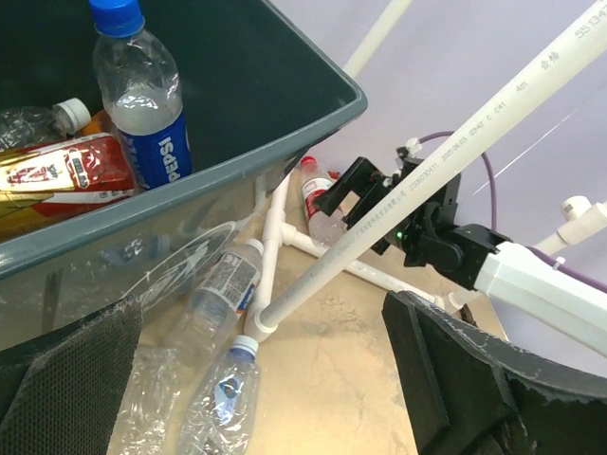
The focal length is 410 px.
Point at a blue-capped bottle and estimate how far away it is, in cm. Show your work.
Position in the image: (134, 62)
Edge pixels: (102, 99), (178, 80)
Size in the image = sqrt((178 - 102)**2 + (99 - 80)**2) = 78 px
Physical size ~ 5.7 cm
Depth = focal length * physical size / size in the image = 410 * 5.7 / 78 = 30.0 cm
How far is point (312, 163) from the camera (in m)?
0.815
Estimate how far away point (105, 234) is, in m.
0.147
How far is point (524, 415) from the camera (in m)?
0.067
